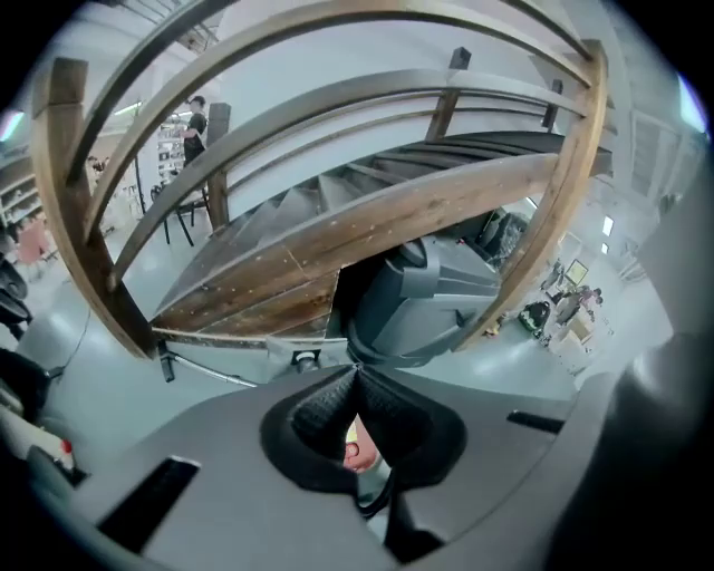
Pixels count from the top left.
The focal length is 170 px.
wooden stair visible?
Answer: Yes.
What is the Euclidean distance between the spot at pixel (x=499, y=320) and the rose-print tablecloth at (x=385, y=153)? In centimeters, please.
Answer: I can't answer that: there isn't a rose-print tablecloth in the photo.
